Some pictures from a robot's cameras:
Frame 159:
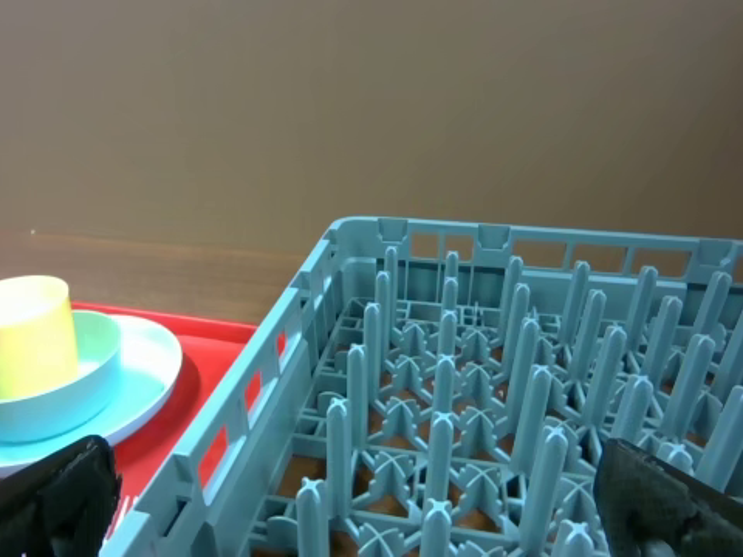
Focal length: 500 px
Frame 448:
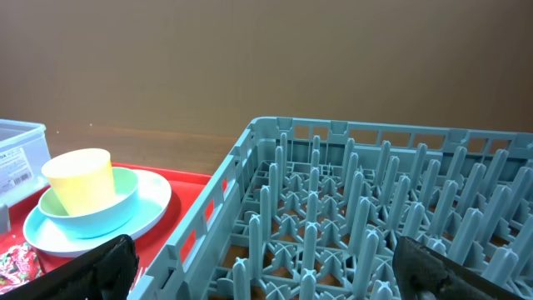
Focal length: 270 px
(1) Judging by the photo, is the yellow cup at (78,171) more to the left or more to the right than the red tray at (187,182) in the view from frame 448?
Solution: Left.
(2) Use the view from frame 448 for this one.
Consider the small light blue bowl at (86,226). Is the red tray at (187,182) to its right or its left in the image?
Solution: Right.
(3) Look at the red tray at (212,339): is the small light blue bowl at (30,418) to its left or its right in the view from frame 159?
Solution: Left.
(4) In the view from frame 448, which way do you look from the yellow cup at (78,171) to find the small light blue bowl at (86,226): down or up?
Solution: Down.
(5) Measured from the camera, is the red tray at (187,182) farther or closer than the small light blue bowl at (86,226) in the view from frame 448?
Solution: Farther.
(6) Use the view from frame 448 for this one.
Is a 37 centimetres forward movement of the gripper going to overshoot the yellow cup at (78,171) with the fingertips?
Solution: Yes.
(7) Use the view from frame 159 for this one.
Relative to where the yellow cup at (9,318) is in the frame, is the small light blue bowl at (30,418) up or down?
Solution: Down.
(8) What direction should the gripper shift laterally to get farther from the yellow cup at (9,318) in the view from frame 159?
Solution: Right.
